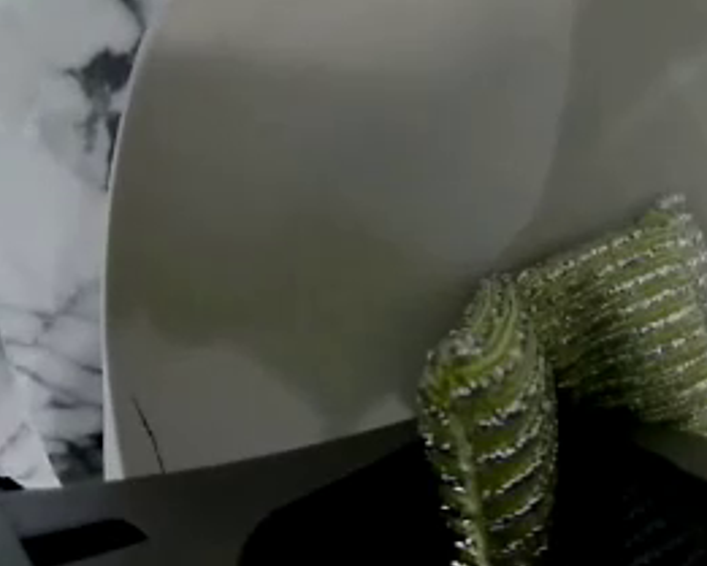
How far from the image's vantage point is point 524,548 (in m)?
0.077

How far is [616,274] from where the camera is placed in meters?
0.082

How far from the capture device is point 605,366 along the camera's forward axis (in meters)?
0.088

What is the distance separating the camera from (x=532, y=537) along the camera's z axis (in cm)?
7.7

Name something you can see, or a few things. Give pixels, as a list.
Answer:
- folded green-yellow mesh scrubber [583, 326]

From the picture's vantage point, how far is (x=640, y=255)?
0.260 ft

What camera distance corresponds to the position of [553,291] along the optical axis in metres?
0.089
